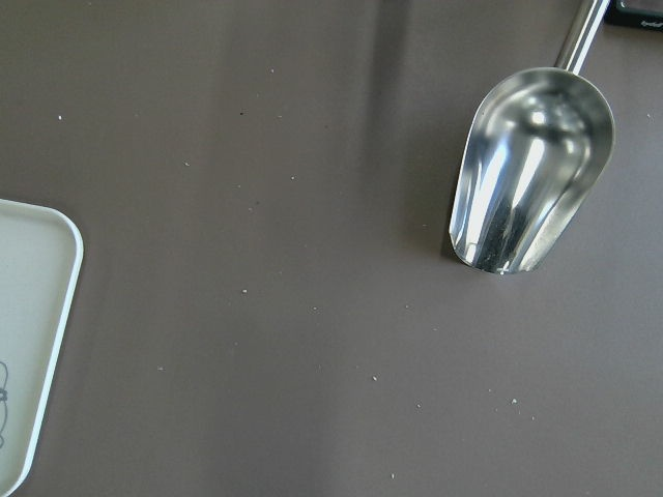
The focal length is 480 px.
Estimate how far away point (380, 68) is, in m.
0.390
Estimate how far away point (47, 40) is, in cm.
40.1
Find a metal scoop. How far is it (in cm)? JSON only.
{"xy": [542, 134], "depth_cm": 35.7}
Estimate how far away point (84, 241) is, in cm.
37.7
